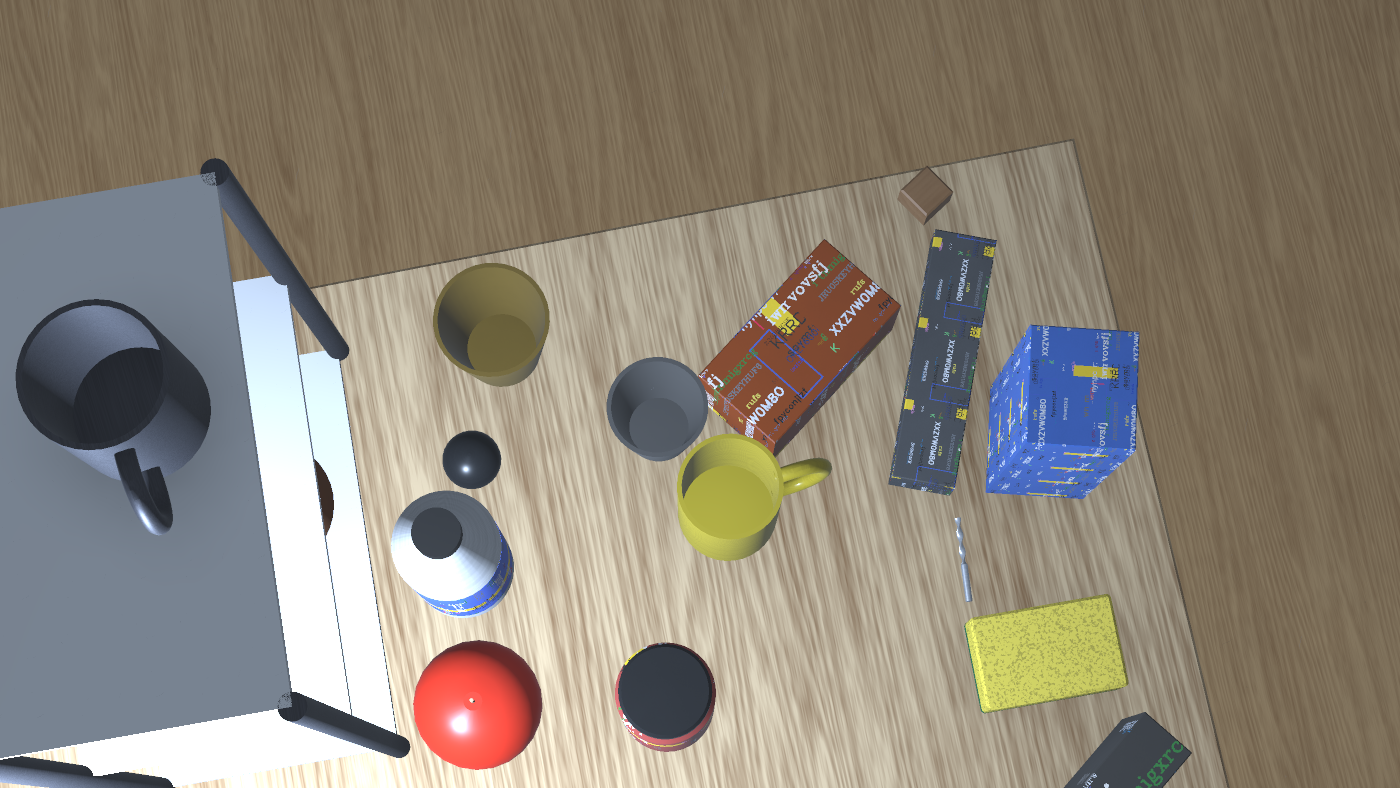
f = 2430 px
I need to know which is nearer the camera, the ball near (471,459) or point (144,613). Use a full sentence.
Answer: Between point (144,613) and the ball near (471,459), the nearer to the camera turns out to be point (144,613).
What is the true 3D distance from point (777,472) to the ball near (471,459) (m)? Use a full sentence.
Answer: Between point (777,472) and the ball near (471,459), the distance is 0.2 m.
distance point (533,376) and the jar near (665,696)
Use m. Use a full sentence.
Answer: Between point (533,376) and the jar near (665,696), the distance is 0.3 m.
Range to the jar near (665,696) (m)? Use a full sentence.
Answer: The range from the camera to the jar near (665,696) is 1.5 m.
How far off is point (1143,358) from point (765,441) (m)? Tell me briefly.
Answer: The distance of point (765,441) from point (1143,358) is about 0.9 m.
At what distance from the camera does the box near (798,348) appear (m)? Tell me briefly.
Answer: The depth of the box near (798,348) is 1.6 m.
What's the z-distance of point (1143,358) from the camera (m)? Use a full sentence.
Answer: The estimated depth of point (1143,358) from the camera is 2.4 m.
